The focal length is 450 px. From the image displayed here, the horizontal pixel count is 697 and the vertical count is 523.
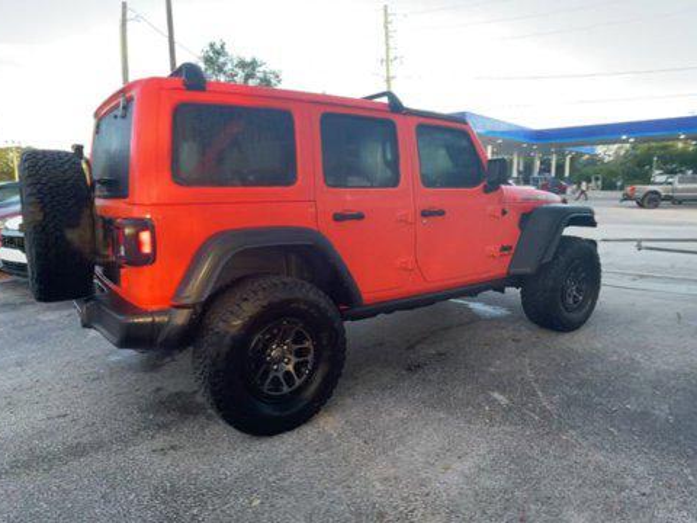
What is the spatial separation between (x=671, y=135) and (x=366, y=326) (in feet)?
110

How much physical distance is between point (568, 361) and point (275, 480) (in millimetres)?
2533

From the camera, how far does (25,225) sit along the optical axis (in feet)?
8.00

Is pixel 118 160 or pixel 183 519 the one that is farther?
pixel 118 160

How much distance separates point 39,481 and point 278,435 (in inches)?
45.7

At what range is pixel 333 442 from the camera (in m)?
2.44

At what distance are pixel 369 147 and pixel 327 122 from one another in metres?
0.36

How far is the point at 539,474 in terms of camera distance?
217 centimetres

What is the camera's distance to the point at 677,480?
84.4 inches

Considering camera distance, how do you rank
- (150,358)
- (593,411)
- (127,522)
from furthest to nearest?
1. (150,358)
2. (593,411)
3. (127,522)

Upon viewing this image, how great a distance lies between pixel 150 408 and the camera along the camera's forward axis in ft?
9.10

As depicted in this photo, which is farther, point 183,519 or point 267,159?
point 267,159

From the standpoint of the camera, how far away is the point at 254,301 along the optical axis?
2.33m

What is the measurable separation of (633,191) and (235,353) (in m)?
26.7

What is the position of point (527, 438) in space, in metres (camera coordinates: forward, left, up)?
(2.48, -0.97, -0.96)

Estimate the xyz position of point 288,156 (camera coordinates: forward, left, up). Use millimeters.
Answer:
(2623, 358, 623)

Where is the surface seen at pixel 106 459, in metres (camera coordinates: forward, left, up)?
(2.24, 1.24, -1.02)

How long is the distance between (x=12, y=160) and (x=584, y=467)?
66.4m

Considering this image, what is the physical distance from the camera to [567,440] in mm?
2456

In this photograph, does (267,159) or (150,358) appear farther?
(150,358)

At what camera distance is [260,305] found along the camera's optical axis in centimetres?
233

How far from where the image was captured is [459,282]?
11.8ft

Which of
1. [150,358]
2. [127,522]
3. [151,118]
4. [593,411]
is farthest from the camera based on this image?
[150,358]
